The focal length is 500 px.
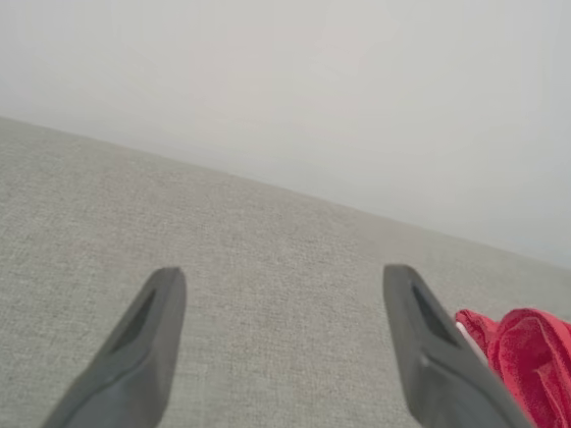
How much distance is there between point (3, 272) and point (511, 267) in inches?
16.91

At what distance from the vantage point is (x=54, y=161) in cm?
40.0

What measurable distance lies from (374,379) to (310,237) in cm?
14.5

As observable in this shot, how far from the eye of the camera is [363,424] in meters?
0.26

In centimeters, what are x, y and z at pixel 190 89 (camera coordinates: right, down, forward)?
(-11.8, -15.4, 62.1)

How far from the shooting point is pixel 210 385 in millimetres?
248

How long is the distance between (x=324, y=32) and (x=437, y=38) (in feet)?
0.45

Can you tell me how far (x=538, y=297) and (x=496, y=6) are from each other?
1.151ft

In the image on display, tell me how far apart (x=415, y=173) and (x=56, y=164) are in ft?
1.53

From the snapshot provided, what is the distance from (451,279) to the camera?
16.21 inches

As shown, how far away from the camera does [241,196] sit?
439 mm

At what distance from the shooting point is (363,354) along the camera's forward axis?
29.8 centimetres

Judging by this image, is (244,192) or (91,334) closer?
(91,334)

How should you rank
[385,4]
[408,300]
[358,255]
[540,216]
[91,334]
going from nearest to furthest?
[408,300] < [91,334] < [358,255] < [385,4] < [540,216]

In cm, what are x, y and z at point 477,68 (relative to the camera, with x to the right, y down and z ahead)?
(23.9, -18.1, 62.1)

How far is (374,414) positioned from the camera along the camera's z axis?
10.32 inches

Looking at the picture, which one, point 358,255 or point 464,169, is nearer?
point 358,255

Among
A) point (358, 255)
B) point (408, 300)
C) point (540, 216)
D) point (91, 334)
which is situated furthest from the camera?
point (540, 216)

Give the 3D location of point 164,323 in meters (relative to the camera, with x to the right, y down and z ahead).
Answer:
(-0.022, 0.020, 0.092)

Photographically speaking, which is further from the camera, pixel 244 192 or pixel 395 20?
pixel 395 20

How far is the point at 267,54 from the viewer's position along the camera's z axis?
60.3cm

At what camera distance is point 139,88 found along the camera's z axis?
61.8cm

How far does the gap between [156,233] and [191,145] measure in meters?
0.33
